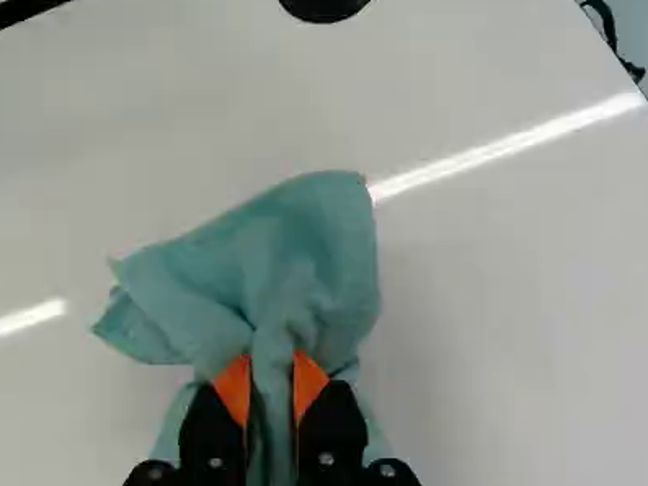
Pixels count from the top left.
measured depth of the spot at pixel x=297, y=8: 0.384 m.
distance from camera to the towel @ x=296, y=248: 0.148 m.
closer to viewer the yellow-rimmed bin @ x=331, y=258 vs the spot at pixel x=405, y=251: No yellow-rimmed bin in view.
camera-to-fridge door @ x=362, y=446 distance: Not in view.
